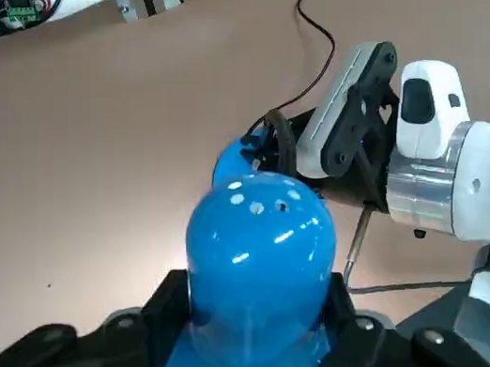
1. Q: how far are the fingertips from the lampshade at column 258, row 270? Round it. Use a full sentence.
The straight-line distance between the gripper tips and the lampshade at column 258, row 270 is 0.04 metres.
